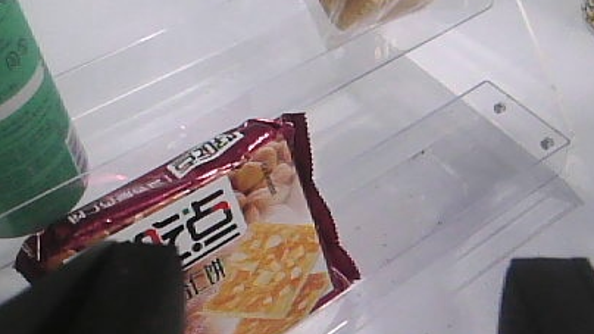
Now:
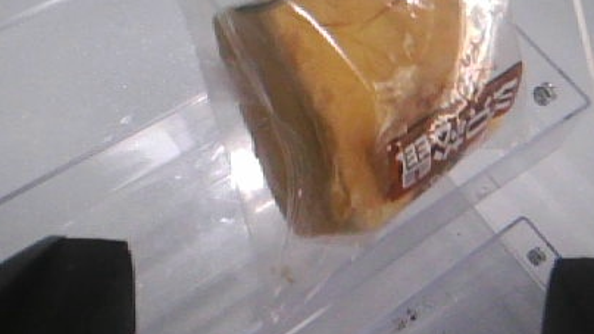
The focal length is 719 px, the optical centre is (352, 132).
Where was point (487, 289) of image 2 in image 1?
[471, 138]
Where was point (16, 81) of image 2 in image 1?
[157, 53]
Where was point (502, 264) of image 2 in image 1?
[476, 125]
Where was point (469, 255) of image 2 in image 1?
[458, 122]
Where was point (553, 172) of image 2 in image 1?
[513, 77]
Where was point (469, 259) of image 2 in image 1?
[458, 124]
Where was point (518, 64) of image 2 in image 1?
out of view
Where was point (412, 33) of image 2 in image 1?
out of view
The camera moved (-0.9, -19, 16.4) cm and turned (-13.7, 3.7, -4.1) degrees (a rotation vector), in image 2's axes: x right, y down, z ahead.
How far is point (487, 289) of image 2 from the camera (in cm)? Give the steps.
Same point in image 1: (471, 138)
Lens distortion: small
Without the rotation = (471, 138) rotated by (13.7, -3.7, 4.1) degrees = (431, -29)
Disparity in y = -29 - 289 = -318 px
Pixels from centre = -29 - 132 = -161 px
Depth = (focal length · move down - pixels from centre · move ahead) / disparity = (719 · (-19) - (-161) · 16.4) / (-318) = (-13661 - (-2640.4)) / (-318) = -11020.6 / (-318) = 34.7 cm
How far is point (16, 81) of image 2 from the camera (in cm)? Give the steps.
Same point in image 1: (157, 53)
Lens distortion: small
Without the rotation = (157, 53) rotated by (13.7, -3.7, 4.1) degrees = (106, -150)
Disparity in y = -150 - 81 = -231 px
Pixels from centre = -150 - 132 = -282 px
Depth = (focal length · move down - pixels from centre · move ahead) / disparity = (719 · (-19) - (-282) · 16.4) / (-231) = (-13661 - (-4624.8)) / (-231) = -9036.2 / (-231) = 39.1 cm
